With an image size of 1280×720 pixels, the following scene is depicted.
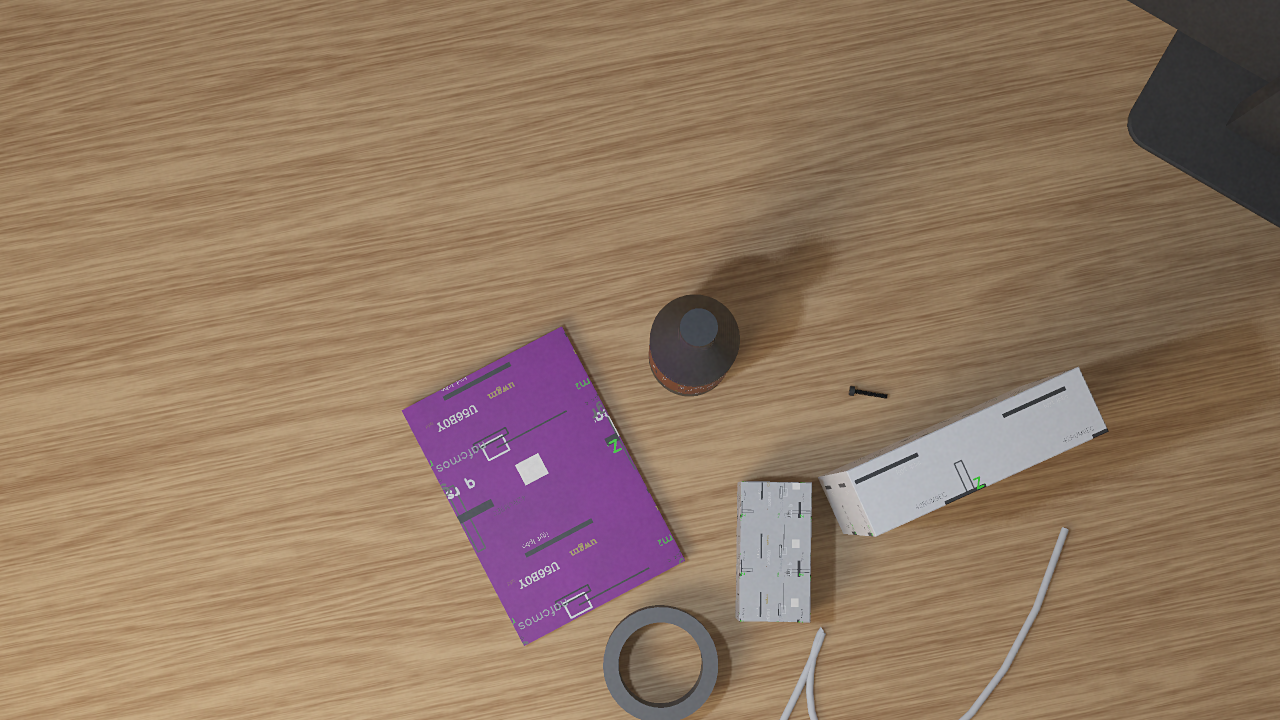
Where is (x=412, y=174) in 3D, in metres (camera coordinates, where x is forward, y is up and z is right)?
(2.004, 0.173, -0.212)

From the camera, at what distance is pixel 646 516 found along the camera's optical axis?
196.4 centimetres

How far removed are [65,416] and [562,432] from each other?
46.1 centimetres

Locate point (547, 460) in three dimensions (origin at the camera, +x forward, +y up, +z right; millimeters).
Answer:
(1968, -92, -85)

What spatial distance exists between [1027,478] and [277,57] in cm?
80.1

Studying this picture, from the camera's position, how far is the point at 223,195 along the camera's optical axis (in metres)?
2.003

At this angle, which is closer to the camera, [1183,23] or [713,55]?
[1183,23]

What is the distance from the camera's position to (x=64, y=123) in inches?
79.03

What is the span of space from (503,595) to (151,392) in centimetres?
37.7

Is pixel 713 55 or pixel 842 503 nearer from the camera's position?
pixel 842 503

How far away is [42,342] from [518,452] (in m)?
0.455

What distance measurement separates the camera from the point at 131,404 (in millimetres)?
1988

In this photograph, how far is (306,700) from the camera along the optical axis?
1.969 metres

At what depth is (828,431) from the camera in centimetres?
198.8

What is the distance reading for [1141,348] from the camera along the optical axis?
6.542ft

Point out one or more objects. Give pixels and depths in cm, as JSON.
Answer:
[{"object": "box", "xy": [963, 454], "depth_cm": 171.6}, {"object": "bottle", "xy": [693, 344], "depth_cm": 169.1}]

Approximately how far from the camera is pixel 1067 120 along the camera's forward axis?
200.9cm
